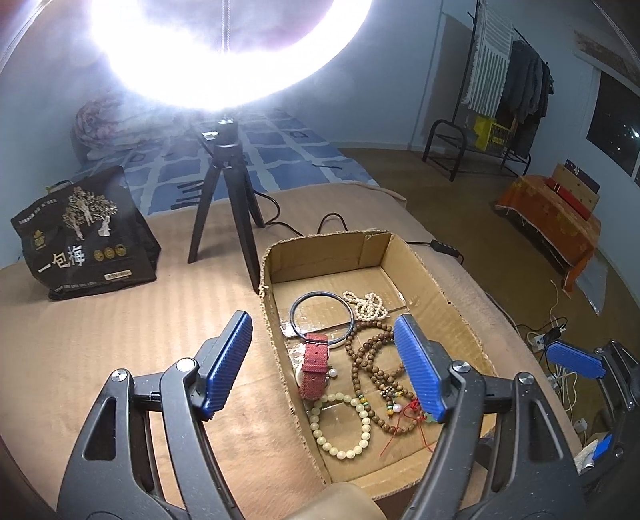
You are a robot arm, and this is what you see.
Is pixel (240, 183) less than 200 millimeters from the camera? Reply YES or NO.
NO

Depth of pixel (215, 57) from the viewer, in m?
0.154 meters

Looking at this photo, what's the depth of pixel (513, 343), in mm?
264 millimeters

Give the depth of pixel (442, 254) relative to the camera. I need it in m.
0.396 meters

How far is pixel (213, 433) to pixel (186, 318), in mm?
137 millimeters

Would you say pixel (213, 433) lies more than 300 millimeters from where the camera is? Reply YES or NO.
NO

